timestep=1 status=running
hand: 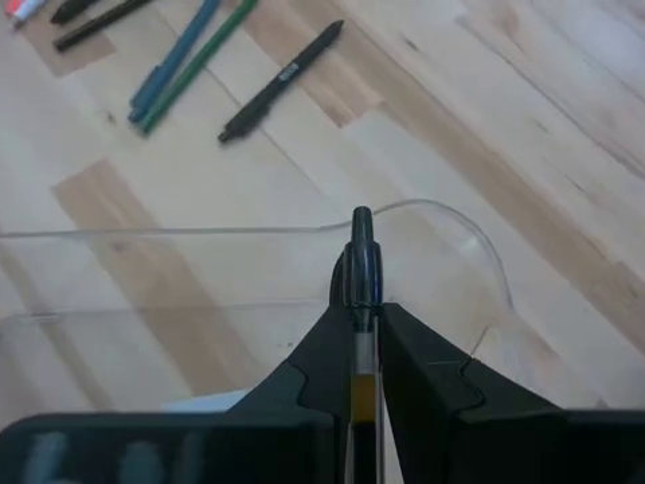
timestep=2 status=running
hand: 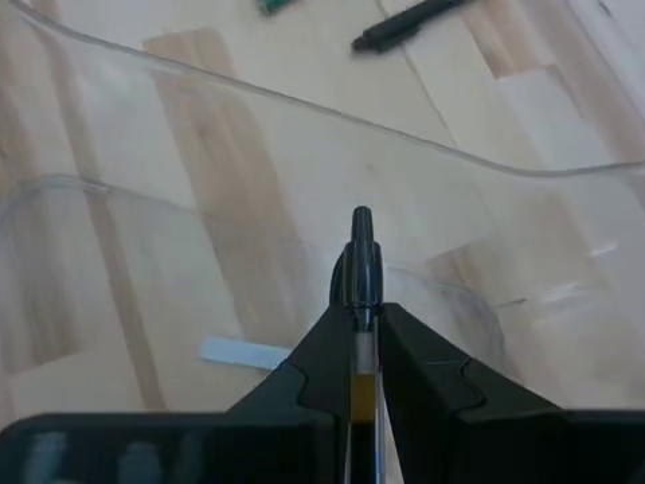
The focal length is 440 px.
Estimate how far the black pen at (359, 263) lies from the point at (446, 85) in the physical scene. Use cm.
It comes to 16.5cm.
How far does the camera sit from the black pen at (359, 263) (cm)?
Approximately 11.9cm.
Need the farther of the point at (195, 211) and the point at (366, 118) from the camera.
My answer is the point at (366, 118).
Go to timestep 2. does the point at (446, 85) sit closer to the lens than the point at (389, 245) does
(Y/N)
N
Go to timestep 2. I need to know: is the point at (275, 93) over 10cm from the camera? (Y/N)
Y
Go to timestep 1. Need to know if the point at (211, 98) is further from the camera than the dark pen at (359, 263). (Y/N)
Y
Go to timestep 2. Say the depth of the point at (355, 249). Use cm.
Somewhere near 12.2cm.
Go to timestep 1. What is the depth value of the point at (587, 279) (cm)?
Approximately 29.0cm.
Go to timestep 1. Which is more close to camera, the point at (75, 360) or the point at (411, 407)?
Pretty sure it's the point at (411, 407).
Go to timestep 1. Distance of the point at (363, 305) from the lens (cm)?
I'd say 10.8cm.
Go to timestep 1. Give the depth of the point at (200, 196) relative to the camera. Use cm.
It's 27.9cm away.
